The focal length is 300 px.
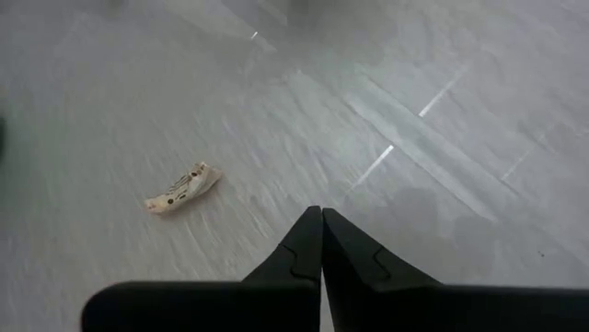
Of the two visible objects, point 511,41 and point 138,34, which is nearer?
point 511,41

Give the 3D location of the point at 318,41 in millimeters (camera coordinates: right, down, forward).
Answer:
(20, -103, 247)

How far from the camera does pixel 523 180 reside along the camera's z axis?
186mm

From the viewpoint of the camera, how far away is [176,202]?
0.847 feet

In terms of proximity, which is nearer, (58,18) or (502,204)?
(502,204)

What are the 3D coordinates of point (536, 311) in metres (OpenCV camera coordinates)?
(0.029, 0.018, 0.036)

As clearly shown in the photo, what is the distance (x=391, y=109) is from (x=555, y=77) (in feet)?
0.326

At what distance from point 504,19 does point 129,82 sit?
342mm

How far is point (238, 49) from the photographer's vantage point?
0.275 m

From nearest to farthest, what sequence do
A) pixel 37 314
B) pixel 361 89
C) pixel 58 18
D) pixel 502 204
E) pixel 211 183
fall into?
pixel 502 204 → pixel 361 89 → pixel 211 183 → pixel 37 314 → pixel 58 18

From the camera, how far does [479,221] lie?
192mm

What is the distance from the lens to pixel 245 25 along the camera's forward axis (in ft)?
0.904

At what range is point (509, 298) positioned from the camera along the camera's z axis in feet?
0.117

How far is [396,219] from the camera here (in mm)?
210

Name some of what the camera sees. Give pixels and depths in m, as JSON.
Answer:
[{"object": "pale cream bar", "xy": [180, 188], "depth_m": 0.259}]

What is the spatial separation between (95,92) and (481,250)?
15.80 inches

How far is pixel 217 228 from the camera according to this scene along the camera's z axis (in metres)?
0.259

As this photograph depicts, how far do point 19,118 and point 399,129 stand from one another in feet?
1.520
